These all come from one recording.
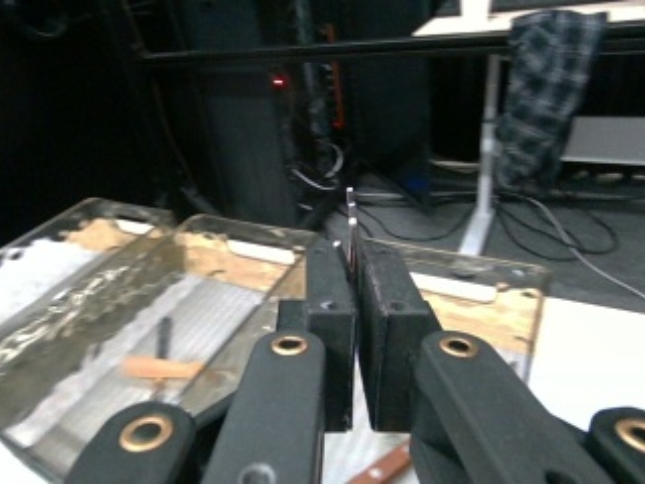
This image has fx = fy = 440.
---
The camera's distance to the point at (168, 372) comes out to 370 millimeters.
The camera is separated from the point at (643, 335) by 373 millimeters.
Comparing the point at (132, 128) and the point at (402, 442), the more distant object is the point at (132, 128).
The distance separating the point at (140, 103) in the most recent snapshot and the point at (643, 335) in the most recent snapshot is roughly 1349 millimeters.
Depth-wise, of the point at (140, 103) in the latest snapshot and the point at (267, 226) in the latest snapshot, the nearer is the point at (267, 226) in the latest snapshot.
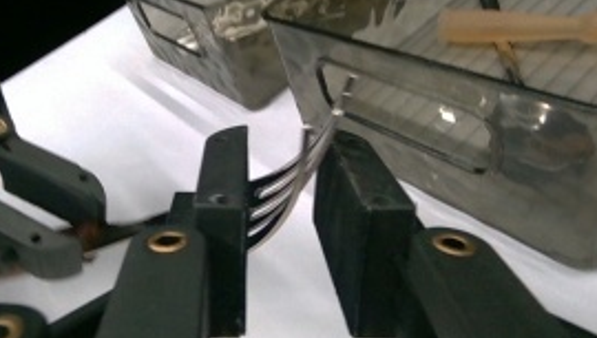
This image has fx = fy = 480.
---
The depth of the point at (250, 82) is 287 millimeters.
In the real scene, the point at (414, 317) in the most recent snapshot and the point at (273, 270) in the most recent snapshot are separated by 147 millimeters, point to point.
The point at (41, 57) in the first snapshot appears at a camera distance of 1048 millimeters.
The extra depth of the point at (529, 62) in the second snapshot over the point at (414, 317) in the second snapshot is 188 millimeters.
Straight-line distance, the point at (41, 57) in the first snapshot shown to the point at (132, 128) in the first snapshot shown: 328 millimeters.
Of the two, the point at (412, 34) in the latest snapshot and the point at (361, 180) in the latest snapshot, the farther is the point at (412, 34) in the latest snapshot.
